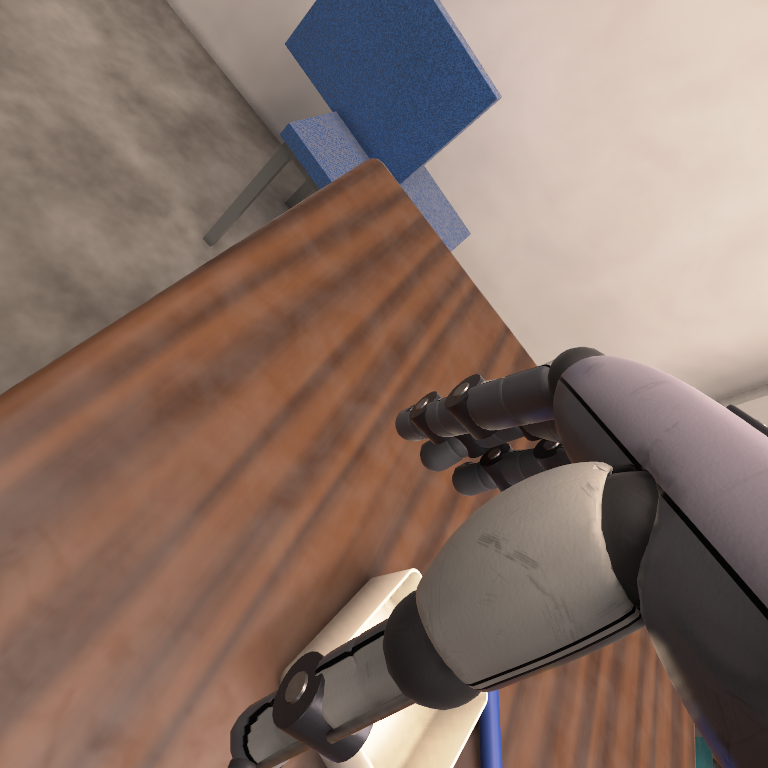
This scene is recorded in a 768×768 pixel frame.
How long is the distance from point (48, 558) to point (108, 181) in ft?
4.367

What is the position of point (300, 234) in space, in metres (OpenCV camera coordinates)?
(-0.093, -0.166, 0.616)

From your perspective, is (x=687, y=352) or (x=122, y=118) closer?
(x=122, y=118)

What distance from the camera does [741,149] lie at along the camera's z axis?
145.6 centimetres

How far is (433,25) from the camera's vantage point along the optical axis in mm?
1205

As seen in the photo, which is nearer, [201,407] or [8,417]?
[8,417]

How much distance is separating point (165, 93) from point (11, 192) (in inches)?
25.66

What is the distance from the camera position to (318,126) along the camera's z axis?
131.6 cm

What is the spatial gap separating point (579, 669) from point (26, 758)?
0.578m

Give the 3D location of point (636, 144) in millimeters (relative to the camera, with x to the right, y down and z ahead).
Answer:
(703, -667, 1541)

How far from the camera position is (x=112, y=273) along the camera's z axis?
131.4 centimetres

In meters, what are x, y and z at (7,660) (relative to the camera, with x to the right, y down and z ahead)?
(-0.208, 0.153, 0.306)

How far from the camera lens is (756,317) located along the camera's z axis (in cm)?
167.4

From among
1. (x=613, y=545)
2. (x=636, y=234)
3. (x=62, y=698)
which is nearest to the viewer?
(x=613, y=545)

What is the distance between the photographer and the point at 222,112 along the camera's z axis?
1807mm

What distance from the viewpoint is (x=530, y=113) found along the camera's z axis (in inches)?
62.99

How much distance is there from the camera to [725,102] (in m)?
1.414

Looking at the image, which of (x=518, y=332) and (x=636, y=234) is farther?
(x=518, y=332)

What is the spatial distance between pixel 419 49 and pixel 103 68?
0.916 m

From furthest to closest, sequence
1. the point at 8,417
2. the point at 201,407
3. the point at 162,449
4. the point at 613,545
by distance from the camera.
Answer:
the point at 201,407
the point at 162,449
the point at 8,417
the point at 613,545

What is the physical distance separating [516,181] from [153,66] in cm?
115.8

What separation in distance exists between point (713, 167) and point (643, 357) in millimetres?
628

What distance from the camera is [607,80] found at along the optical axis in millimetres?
1484
